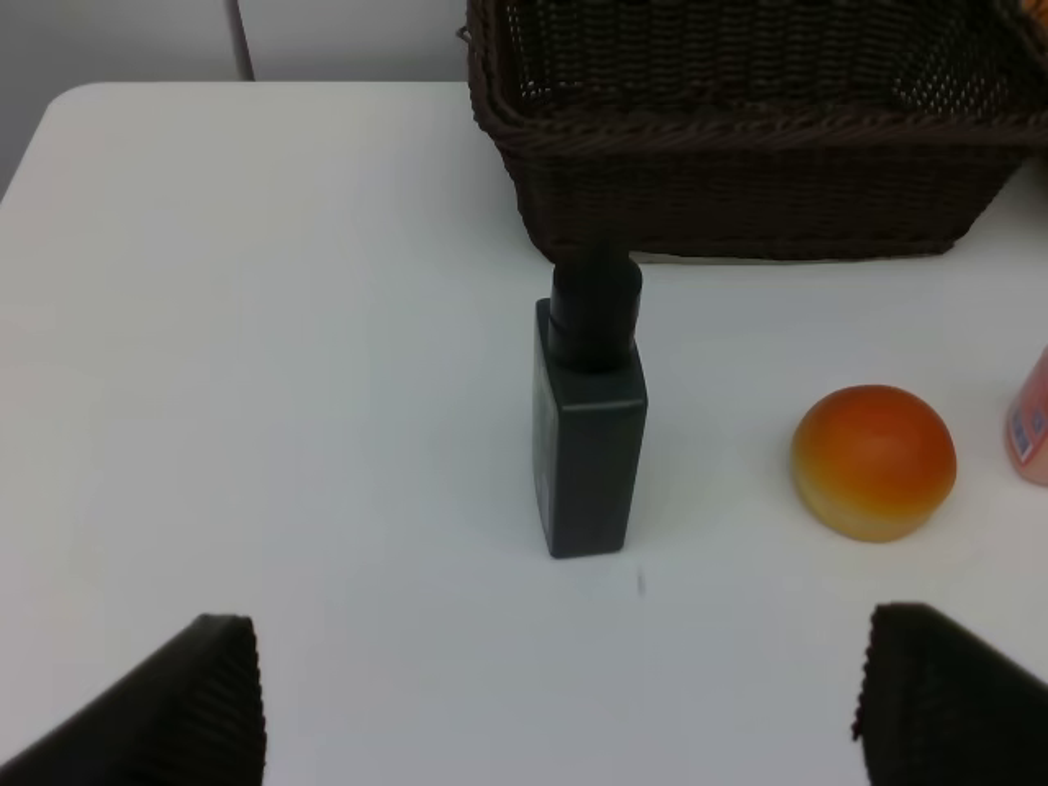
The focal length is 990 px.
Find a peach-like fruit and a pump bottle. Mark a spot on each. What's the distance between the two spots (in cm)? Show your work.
Peach-like fruit: at (876, 464), depth ≈ 41.0 cm
Pump bottle: at (590, 426), depth ≈ 34.7 cm
Gap in the image plane ≈ 12.2 cm
Depth gap = 41.0 - 34.7 = 6.3 cm
Distance = √(gap in the image plane² + depth gap²) = √(12.2² + 6.3²) = 13.7 cm
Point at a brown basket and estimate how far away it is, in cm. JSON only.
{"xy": [737, 182], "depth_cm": 50.5}
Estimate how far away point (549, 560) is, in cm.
43.7
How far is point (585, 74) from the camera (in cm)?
66.4
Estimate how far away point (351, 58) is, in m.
0.73
